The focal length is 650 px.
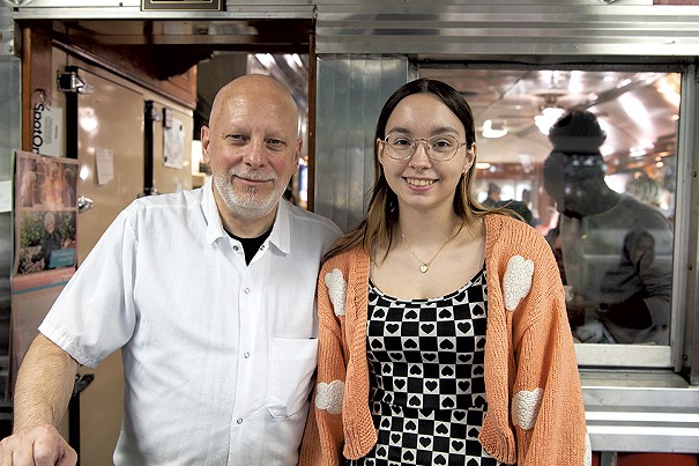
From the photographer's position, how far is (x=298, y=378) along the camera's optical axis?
186 centimetres

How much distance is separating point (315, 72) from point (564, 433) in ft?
4.90

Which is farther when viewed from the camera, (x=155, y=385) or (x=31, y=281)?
(x=31, y=281)

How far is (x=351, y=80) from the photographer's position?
2390 millimetres

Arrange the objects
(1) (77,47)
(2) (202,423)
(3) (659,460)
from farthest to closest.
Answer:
(1) (77,47) > (3) (659,460) > (2) (202,423)

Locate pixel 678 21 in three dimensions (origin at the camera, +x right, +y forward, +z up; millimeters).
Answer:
(1177, 2315, 756)

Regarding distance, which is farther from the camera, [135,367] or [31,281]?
[31,281]

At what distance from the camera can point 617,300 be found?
2551 millimetres

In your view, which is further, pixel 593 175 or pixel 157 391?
pixel 593 175

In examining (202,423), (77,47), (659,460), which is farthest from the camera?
(77,47)

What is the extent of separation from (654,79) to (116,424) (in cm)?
316

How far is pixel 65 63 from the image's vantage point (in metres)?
2.81

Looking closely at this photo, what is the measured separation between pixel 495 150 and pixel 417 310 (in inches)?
43.7

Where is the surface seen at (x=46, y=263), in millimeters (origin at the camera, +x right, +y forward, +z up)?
(-1238, 2652, -123)

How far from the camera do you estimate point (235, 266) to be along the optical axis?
6.24 feet

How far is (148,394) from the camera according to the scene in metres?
1.86

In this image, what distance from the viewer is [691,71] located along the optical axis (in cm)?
242

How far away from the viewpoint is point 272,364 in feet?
6.06

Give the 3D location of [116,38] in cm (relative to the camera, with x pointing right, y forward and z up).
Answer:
(-100, 278, 83)

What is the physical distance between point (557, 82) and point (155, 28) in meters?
1.59

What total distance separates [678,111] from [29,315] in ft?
8.68

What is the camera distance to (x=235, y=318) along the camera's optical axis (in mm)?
1857

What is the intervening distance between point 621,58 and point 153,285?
185 cm
